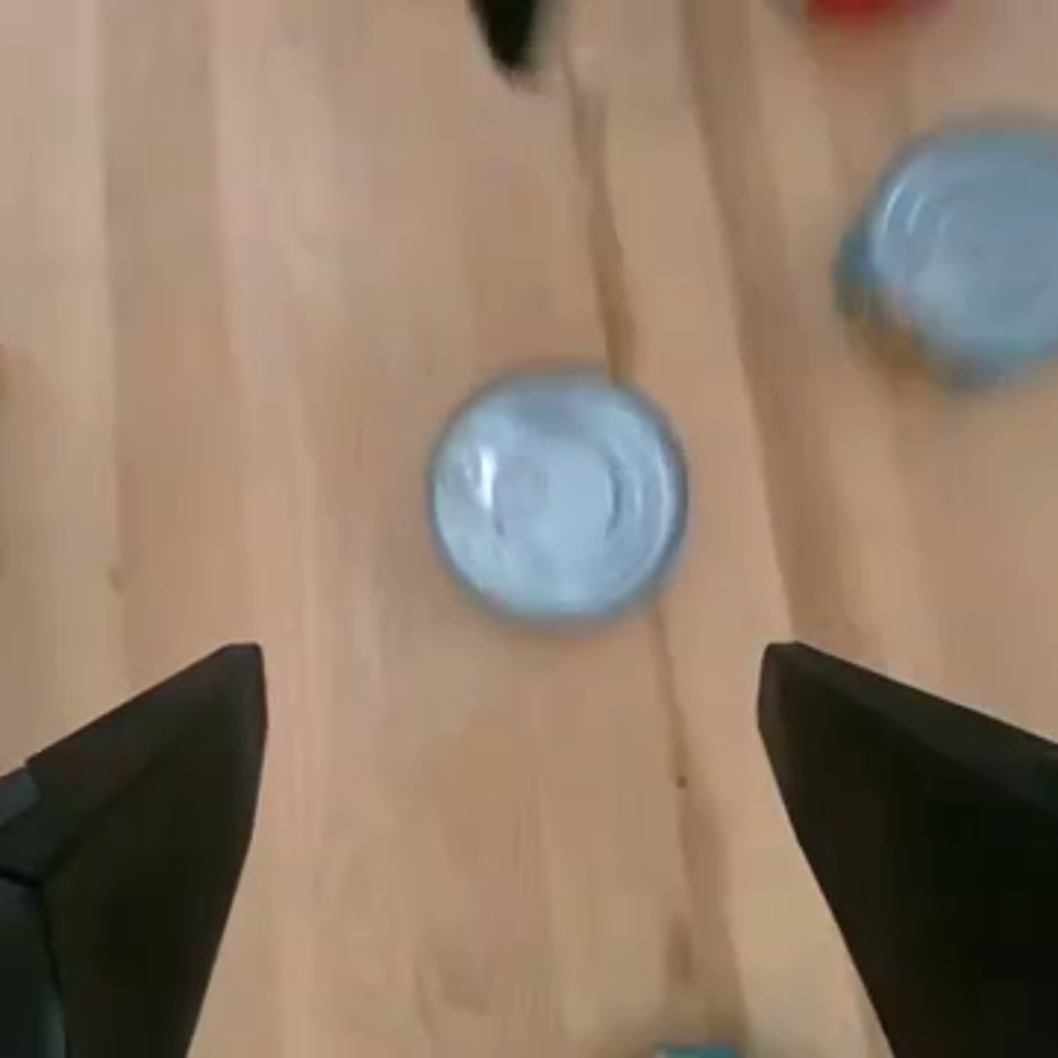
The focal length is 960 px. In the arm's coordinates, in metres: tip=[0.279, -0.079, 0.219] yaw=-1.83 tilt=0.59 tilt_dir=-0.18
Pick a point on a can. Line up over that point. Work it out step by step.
Can: at (556, 492)
Spot straight below the gripper: (494, 749)
Gap right in the image ≈ 0.022 m
Gap up in the image ≈ 0.081 m
Image right, in the arm's axes = (cos(yaw), sin(yaw)) = (cos(-1.83), sin(-1.83)) = (-0.256, -0.967)
Image up, in the arm's axes = (-sin(yaw), cos(yaw)) = (0.967, -0.256)
Move = gap right × image right + gap up × image up = 0.022 × (-0.256, -0.967) + 0.081 × (0.967, -0.256) = (0.073, -0.042) m
New position = tip + move = (0.279, -0.079) + (0.073, -0.042) = (0.352, -0.121) m
Distance to move = √(0.073² + (-0.042)²) = 0.084 m
Lined up already (within 0.02 m)? 0.084 ≥ 0.02, so no
